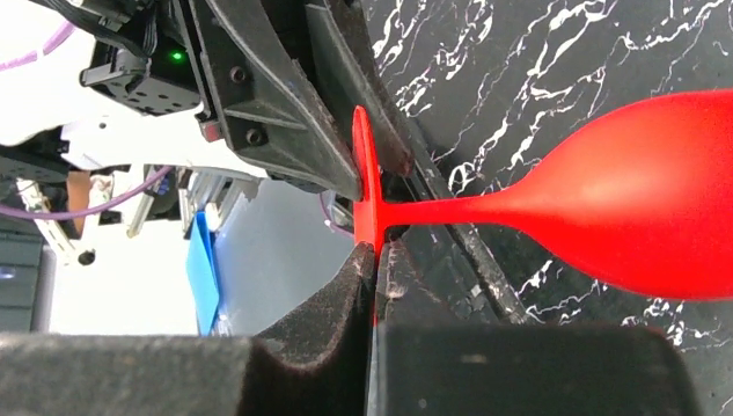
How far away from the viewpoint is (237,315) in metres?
0.89

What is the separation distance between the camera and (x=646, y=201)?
15.1 cm

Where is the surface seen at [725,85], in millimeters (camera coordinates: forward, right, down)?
(301, 231, -79)

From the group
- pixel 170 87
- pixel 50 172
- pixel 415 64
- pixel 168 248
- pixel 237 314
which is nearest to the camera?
pixel 170 87

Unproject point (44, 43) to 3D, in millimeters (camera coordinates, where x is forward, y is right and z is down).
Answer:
(376, -233, -120)

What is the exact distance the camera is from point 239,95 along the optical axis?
22.2 cm

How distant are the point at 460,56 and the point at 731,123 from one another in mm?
391

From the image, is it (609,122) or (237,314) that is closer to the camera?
(609,122)

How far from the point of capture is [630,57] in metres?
0.36

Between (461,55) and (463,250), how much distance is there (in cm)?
20.5

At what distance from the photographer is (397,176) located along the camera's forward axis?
8.11 inches

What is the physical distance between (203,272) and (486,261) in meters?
0.76

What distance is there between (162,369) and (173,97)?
0.34 m

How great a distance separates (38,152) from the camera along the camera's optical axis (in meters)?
0.48

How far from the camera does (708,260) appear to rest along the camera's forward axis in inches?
5.92

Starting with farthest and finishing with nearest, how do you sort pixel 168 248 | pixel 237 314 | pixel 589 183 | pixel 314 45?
pixel 168 248
pixel 237 314
pixel 314 45
pixel 589 183

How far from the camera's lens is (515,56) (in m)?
0.45

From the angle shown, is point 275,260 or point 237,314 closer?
point 275,260

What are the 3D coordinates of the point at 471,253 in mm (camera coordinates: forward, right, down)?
(465, 99, 42)

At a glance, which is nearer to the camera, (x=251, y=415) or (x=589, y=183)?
(x=251, y=415)

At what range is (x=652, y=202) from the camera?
0.15 metres

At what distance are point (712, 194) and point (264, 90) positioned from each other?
6.76 inches

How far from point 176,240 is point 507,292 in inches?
52.98
